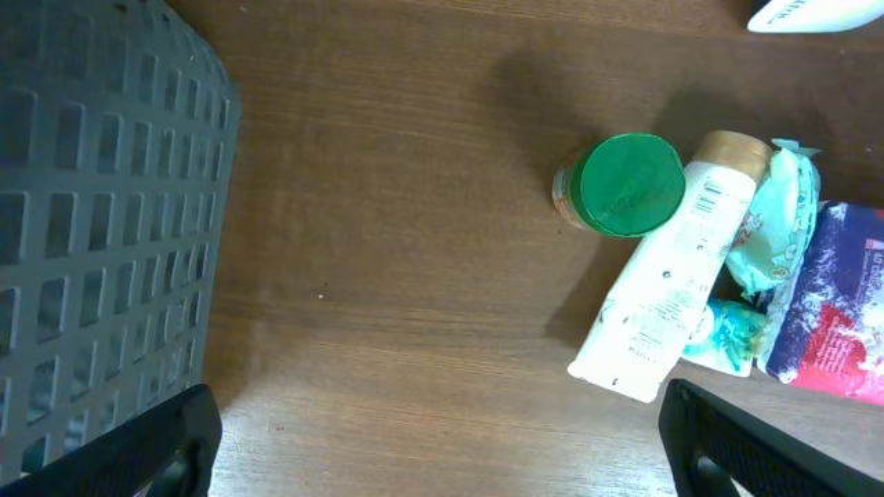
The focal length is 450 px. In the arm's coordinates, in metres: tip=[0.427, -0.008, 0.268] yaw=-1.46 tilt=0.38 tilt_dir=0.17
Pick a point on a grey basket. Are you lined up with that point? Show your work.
Grey basket: pixel (120, 97)
Going straight down, the gripper lands at: (450, 265)
Error right in the image ≈ -0.155 m
Error up in the image ≈ 0.097 m
Image right, in the arm's axes = (cos(yaw), sin(yaw)) = (cos(-1.46), sin(-1.46)) = (0.111, -0.994)
Image up, in the arm's axes = (-sin(yaw), cos(yaw)) = (0.994, 0.111)
Move = error right × image right + error up × image up = -0.155 × (0.111, -0.994) + 0.097 × (0.994, 0.111) = (0.079, 0.165) m
New position = tip + move = (0.427, -0.008) + (0.079, 0.165) = (0.506, 0.157) m
Length of the move = √(0.079² + 0.165²) = 0.183 m
Lined up (within 0.02 m)? 0.183 ≥ 0.02, so no
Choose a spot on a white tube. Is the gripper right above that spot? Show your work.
White tube: pixel (649, 316)
Going straight down, the gripper lands at: (450, 265)
Error right in the image ≈ 0.151 m
Error up in the image ≈ -0.033 m
Image right, in the arm's axes = (cos(yaw), sin(yaw)) = (cos(-1.46), sin(-1.46)) = (0.111, -0.994)
Image up, in the arm's axes = (-sin(yaw), cos(yaw)) = (0.994, 0.111)
Move = error right × image right + error up × image up = 0.151 × (0.111, -0.994) + (-0.033) × (0.994, 0.111) = (-0.016, -0.154) m
New position = tip + move = (0.427, -0.008) + (-0.016, -0.154) = (0.411, -0.162) m
Length of the move = √((-0.016)² + (-0.154)²) = 0.155 m
Lined up (within 0.02 m)? 0.155 ≥ 0.02, so no
